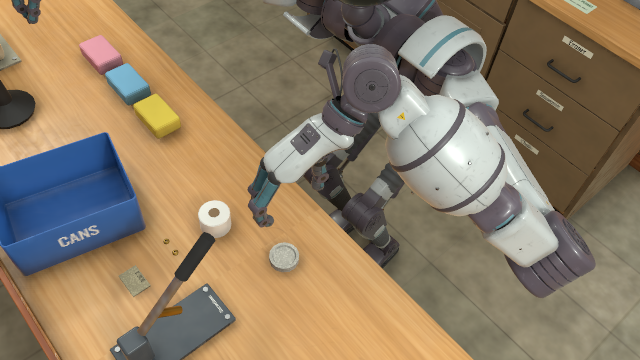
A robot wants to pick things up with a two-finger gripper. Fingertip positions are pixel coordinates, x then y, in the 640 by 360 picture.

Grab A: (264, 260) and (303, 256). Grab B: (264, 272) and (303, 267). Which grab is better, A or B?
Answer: A

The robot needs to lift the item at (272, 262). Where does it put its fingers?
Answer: [[264, 257], [303, 257]]

